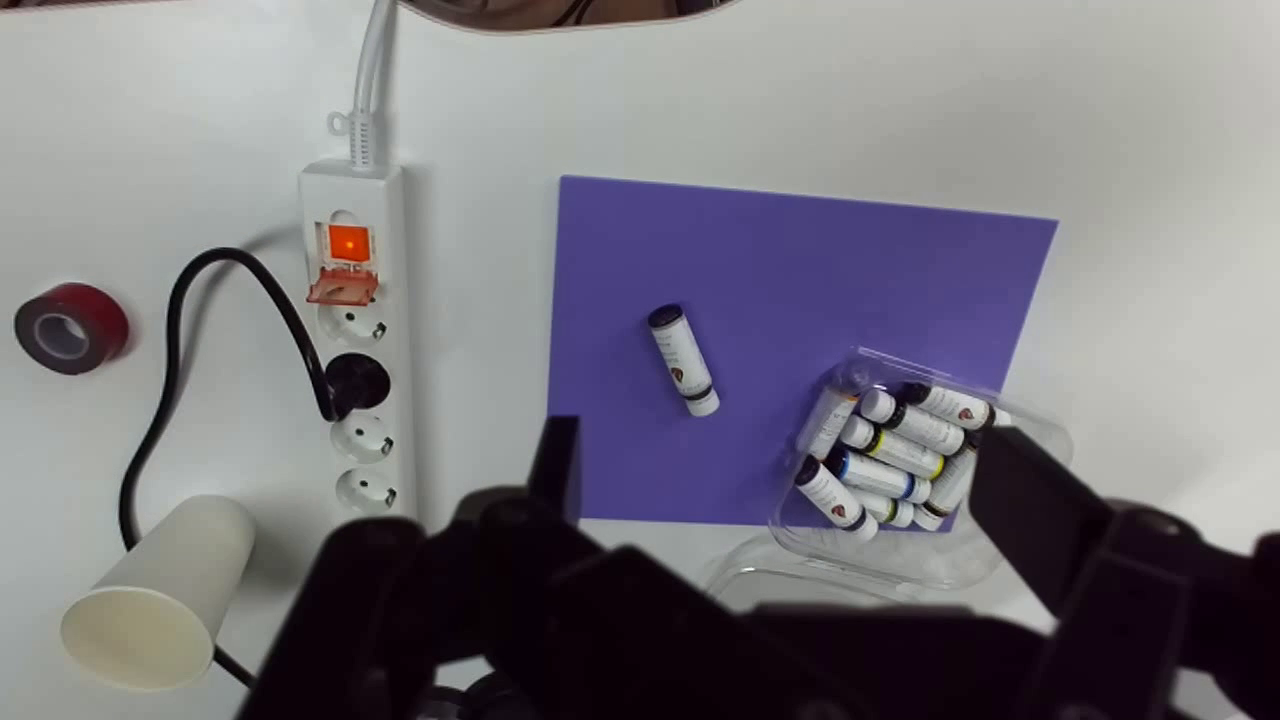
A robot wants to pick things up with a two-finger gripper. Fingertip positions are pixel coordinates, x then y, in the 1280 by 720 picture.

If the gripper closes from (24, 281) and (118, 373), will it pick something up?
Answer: Yes

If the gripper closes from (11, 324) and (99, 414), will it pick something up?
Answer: No

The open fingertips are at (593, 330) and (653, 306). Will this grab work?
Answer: No

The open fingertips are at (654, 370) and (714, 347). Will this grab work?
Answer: Yes

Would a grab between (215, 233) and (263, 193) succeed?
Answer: No

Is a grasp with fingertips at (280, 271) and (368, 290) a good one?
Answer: No

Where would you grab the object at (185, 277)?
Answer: [[274, 329], [326, 294]]

